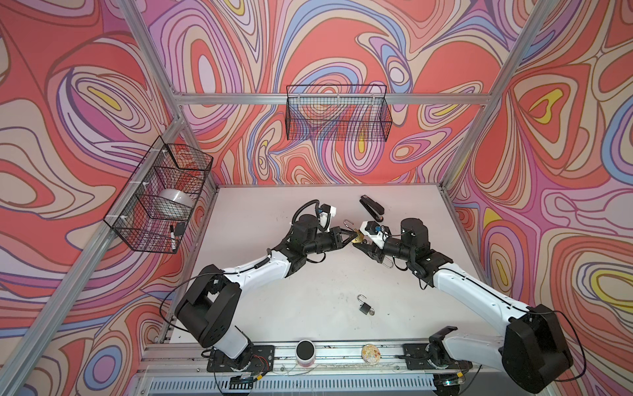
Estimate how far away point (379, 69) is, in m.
0.883
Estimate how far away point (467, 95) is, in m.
0.935
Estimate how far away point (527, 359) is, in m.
0.403
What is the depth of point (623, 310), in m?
0.532
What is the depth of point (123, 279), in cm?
68.8
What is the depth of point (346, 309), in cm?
85.0
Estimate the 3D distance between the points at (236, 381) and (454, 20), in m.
1.301
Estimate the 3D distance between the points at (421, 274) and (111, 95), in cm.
94.9
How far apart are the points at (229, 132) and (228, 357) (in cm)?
84.7
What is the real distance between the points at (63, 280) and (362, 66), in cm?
104.0
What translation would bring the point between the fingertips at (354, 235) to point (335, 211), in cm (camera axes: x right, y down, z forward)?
-6.6, -7.9, -2.0
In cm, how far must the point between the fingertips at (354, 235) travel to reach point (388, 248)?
12.8
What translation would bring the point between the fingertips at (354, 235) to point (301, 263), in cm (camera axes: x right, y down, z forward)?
-16.6, 6.4, -13.6
